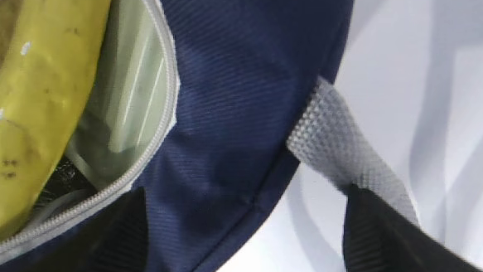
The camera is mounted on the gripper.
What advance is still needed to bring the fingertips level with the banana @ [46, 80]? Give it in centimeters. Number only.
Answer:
6.0
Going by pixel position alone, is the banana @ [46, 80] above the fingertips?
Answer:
yes
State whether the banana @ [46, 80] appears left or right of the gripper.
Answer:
left
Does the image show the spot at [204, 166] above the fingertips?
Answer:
yes
